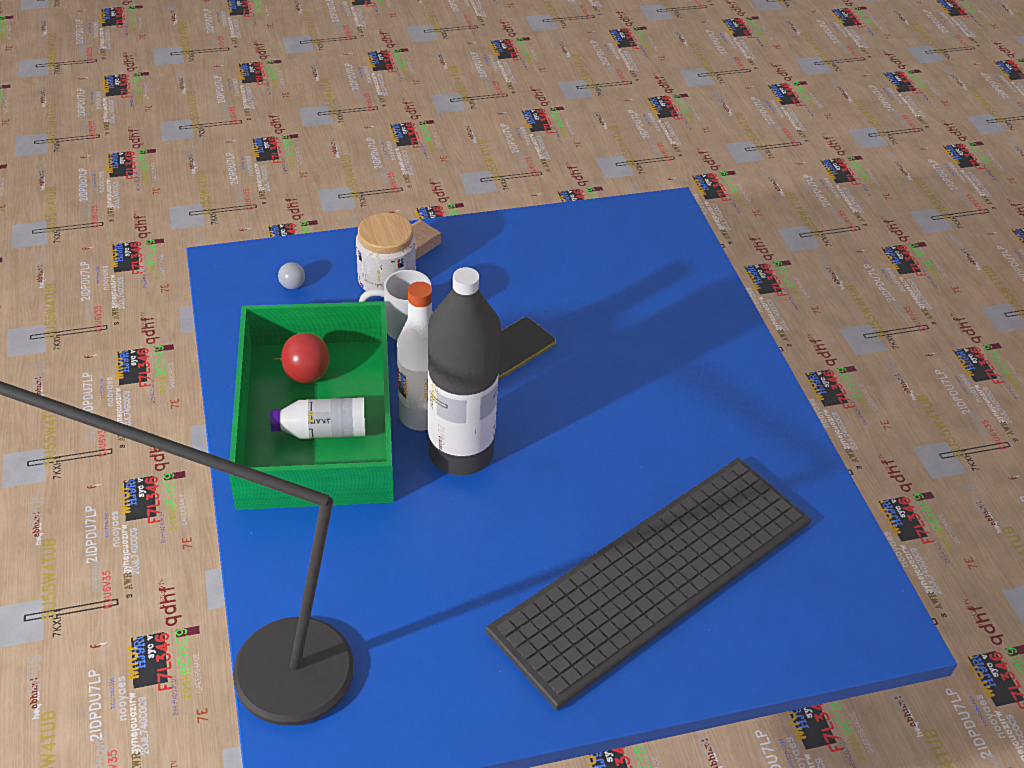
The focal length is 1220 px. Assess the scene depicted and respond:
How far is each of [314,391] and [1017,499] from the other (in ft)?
5.379

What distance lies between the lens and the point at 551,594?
1461mm

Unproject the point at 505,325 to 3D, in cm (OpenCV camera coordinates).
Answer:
(-1.0, -8.7, 180.3)

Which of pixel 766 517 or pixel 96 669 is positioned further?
pixel 96 669

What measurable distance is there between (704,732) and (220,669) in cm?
88.4

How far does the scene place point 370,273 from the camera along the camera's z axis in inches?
70.77

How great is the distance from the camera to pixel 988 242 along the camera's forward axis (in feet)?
10.442

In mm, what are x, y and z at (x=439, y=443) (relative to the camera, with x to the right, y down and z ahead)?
(-94, 77, 1571)

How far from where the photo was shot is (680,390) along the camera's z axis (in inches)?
68.05

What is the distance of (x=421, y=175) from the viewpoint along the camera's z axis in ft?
10.698

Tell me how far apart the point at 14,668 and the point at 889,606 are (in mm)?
1555

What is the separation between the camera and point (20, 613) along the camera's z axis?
2.279m

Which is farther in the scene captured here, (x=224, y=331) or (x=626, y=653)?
(x=224, y=331)

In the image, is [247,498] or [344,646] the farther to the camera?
[247,498]

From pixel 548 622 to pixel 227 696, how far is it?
972 mm

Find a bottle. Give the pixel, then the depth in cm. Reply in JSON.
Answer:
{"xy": [321, 418], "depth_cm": 159.5}

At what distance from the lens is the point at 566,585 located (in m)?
1.471

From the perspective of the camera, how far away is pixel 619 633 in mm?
1429
